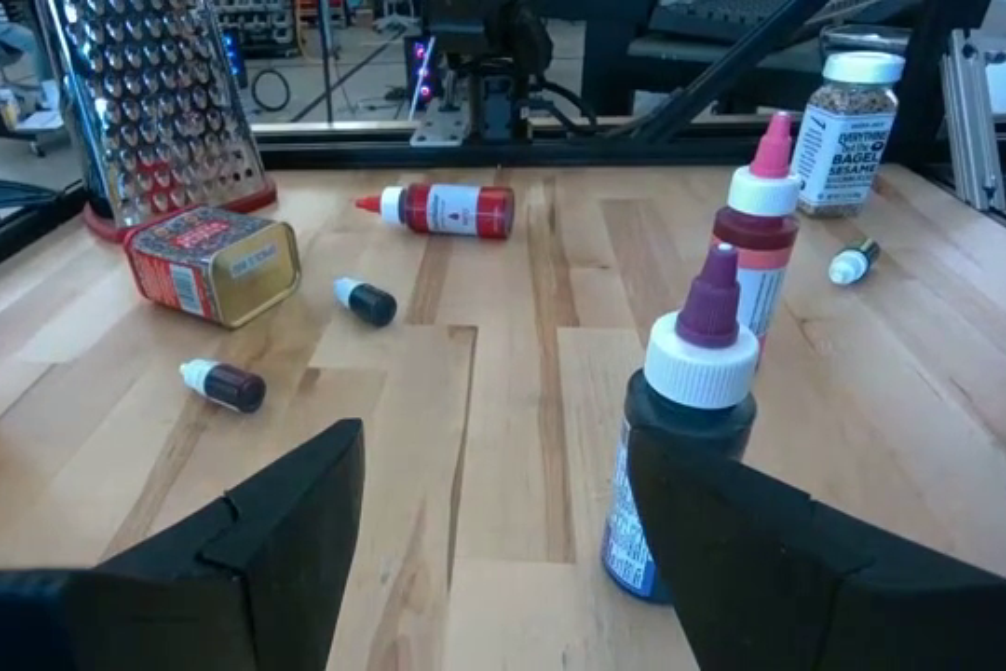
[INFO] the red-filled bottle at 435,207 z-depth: 43.3 cm
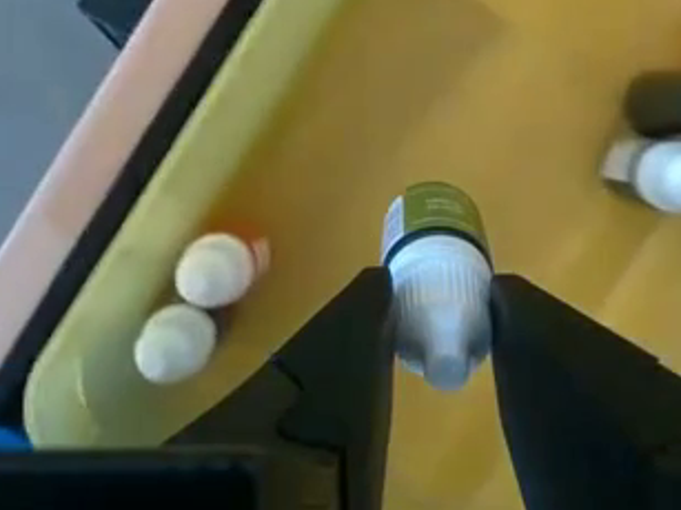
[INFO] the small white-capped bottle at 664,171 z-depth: 17.4 cm
